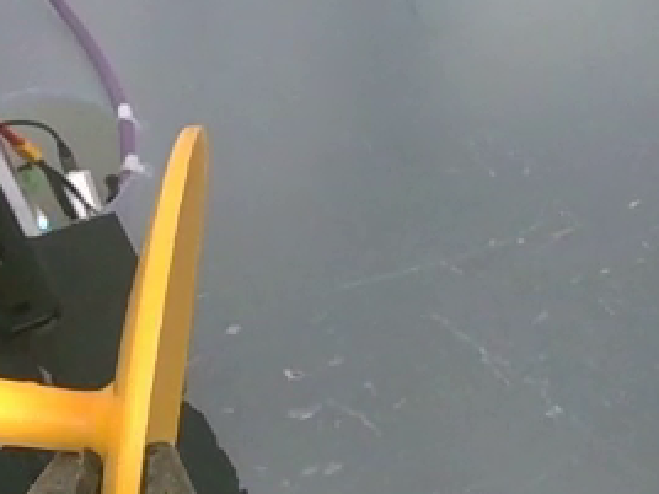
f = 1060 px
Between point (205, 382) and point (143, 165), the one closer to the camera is point (205, 382).
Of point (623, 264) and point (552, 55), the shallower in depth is point (623, 264).
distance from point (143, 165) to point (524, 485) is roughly two hundred thirty-three millimetres
